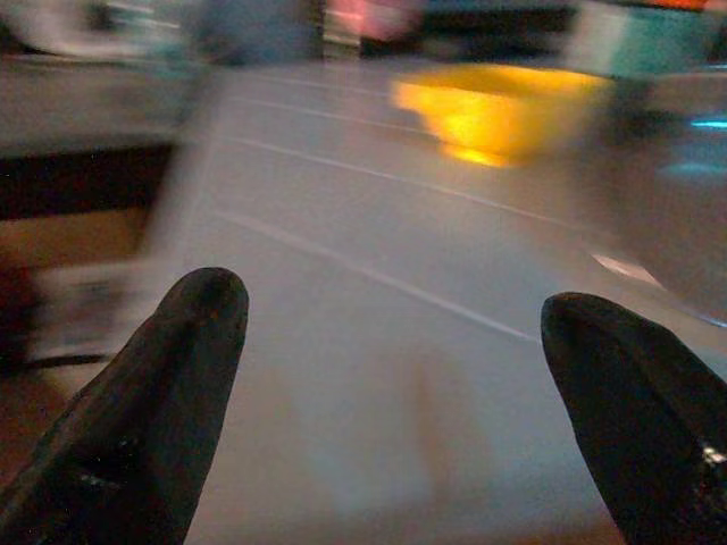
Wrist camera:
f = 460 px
Does pixel (x=400, y=464) fall at a range of less than 300 millimeters from the camera? Return a boolean.
=> true
Is distance camera to pixel (x=419, y=394) smaller than 100 millimeters? Return a boolean.
=> false
From this vantage point, how far off is pixel (x=266, y=275)?
=> It's roughly 234 millimeters from the lens.
is pixel (x=272, y=219) behind pixel (x=274, y=159) depth-wise
Return a boolean.
=> false
